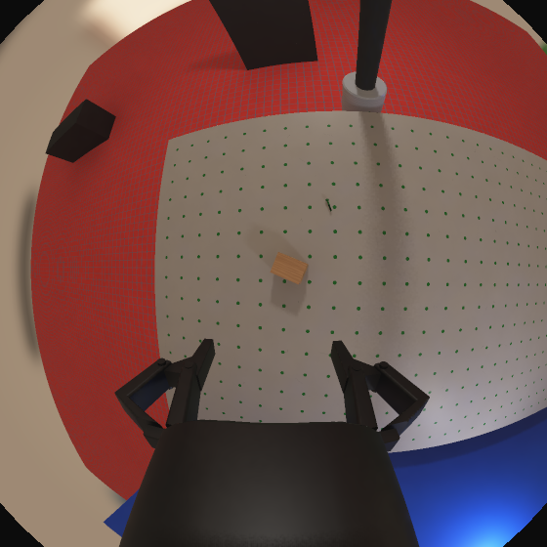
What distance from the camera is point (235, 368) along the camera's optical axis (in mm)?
384

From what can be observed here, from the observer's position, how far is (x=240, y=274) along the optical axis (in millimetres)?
377

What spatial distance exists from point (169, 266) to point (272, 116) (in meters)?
0.361

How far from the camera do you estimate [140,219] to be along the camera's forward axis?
1.387m

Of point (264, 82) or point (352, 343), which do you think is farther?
point (264, 82)

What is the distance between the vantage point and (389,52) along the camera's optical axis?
91.5 centimetres

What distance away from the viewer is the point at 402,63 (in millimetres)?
901

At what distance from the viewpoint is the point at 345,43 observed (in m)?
0.991

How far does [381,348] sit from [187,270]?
1.234 feet

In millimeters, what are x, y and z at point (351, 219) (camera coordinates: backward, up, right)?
(-332, 86, 124)

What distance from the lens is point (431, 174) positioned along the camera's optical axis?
0.294 m

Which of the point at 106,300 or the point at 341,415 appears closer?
the point at 341,415

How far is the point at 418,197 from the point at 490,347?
1.069 ft

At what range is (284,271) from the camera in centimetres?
33.0

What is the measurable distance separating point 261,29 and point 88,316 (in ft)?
8.941

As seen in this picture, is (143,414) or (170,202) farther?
(170,202)

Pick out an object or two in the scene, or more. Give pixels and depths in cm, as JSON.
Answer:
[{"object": "block", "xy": [289, 268], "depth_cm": 32.9}]

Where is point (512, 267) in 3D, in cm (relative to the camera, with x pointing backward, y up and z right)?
(-25.2, 1.2, 46.6)
